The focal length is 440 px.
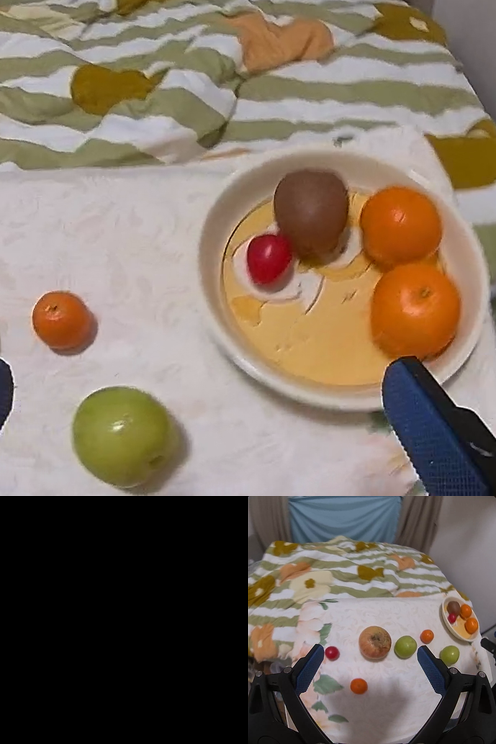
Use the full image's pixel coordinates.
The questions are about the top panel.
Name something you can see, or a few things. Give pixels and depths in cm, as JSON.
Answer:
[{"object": "plate", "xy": [215, 250], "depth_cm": 29.8}, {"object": "cherry tomato", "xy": [267, 258], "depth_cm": 27.9}, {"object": "striped flowered quilt", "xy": [121, 91], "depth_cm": 68.6}, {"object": "kiwi", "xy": [312, 206], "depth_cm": 28.8}]

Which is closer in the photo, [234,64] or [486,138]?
[486,138]

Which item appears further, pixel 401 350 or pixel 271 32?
pixel 271 32

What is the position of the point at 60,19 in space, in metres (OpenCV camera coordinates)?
(-0.432, -0.544, 0.878)

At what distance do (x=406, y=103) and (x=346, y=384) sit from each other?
0.627m

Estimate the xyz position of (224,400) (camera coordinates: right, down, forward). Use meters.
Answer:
(-0.012, 0.091, 0.253)

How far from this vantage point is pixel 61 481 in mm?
214

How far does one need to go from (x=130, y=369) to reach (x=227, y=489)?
9.5 cm

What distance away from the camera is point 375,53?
82.3cm

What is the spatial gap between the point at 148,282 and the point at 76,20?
89.8cm

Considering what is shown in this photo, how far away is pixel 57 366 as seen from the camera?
0.257 meters

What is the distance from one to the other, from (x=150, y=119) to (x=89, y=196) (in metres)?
0.290

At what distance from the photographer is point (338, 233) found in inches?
11.45

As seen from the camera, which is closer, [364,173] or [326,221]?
[326,221]

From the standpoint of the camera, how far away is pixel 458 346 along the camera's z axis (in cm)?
24.4

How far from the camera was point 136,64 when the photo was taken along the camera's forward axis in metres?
0.799

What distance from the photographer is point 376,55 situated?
2.673ft

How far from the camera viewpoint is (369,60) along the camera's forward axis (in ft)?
2.644
